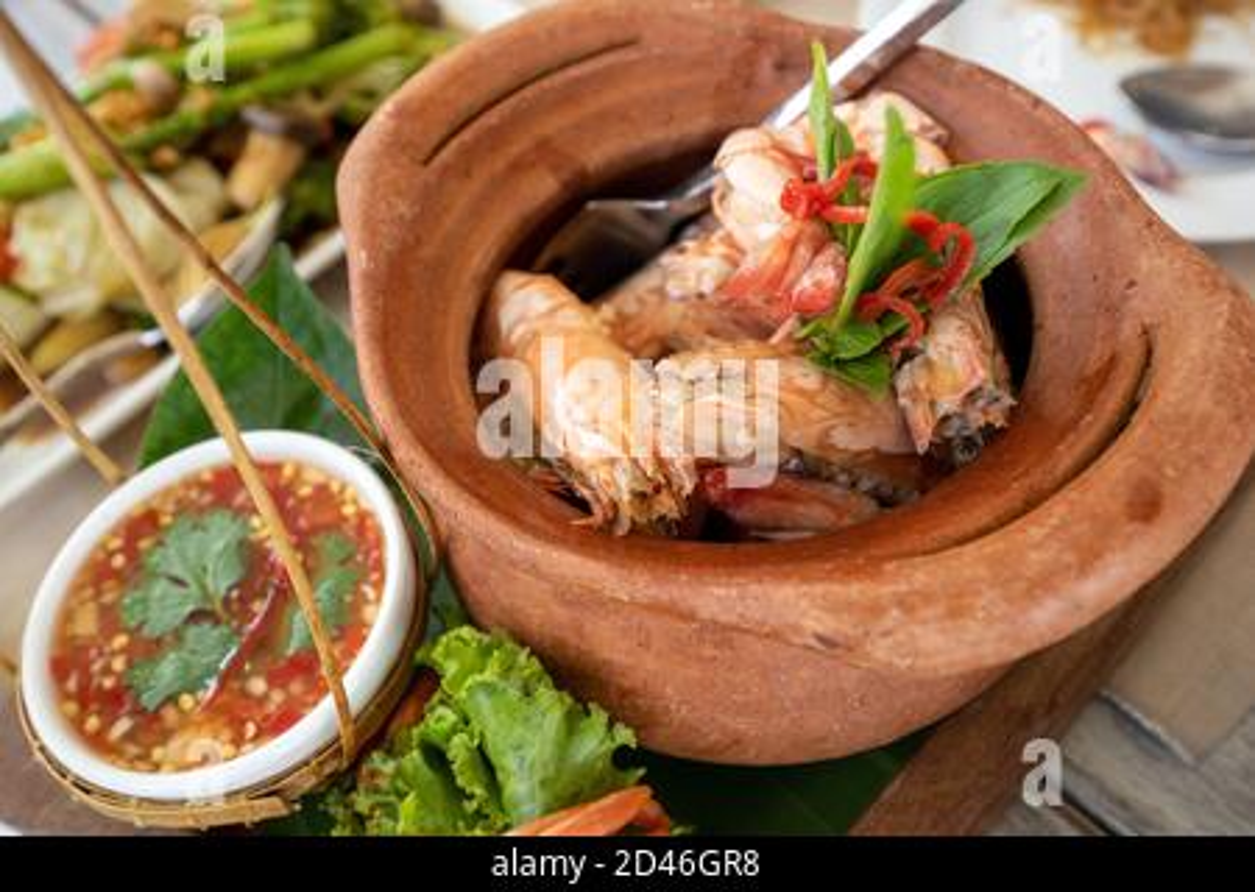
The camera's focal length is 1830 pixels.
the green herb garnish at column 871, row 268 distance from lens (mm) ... 394
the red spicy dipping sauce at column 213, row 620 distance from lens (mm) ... 454
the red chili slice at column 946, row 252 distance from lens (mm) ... 401
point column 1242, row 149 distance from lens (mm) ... 554
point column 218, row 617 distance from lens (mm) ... 454
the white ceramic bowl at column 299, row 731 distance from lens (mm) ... 422
